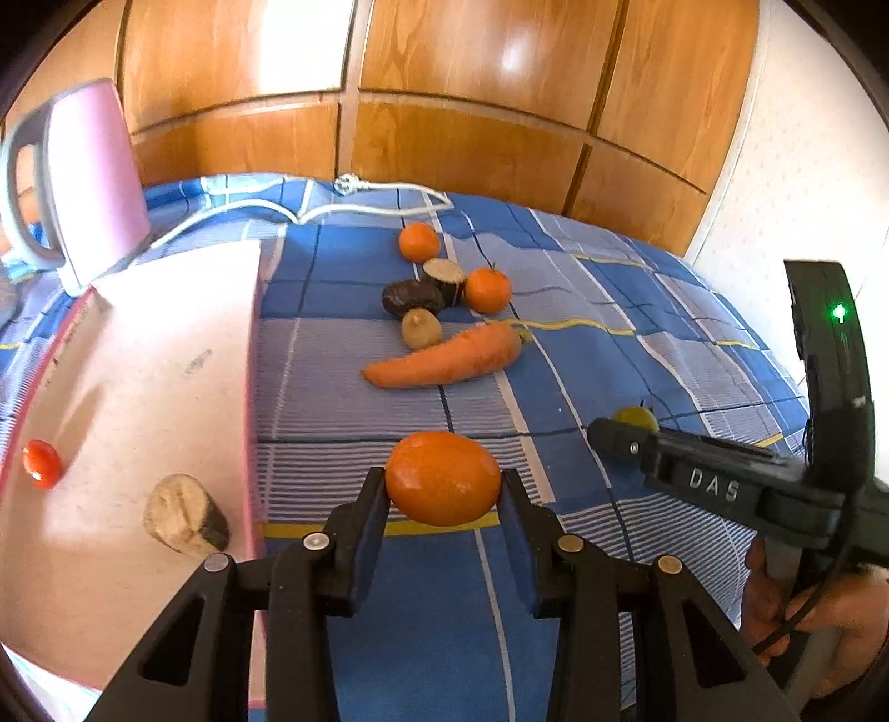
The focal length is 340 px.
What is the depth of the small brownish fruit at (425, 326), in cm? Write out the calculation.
True size ≈ 2.5 cm
Edges: (401, 334), (439, 322)
Size in the image = √((439 − 401)² + (334 − 322)²) = 40 px
Distance from the camera = focal length × true size ÷ size in the image = 340 × 2.5 ÷ 40 = 21.2 cm
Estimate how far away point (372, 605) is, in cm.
11.2
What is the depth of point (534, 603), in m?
0.065
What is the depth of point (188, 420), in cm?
14.6
